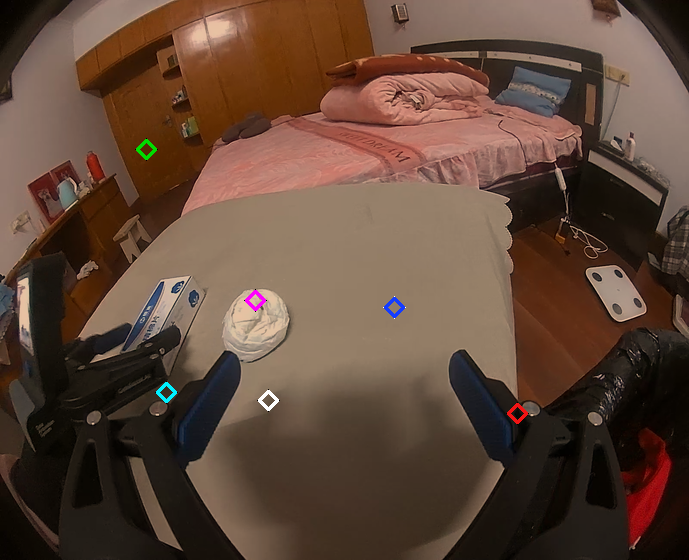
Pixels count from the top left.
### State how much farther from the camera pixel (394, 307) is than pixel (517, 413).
146 mm

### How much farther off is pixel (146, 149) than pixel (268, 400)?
2251 mm

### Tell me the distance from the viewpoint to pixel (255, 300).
188 mm

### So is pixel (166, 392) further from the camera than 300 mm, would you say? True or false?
false

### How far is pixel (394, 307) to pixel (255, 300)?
108 mm

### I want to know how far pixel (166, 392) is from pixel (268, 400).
104 mm

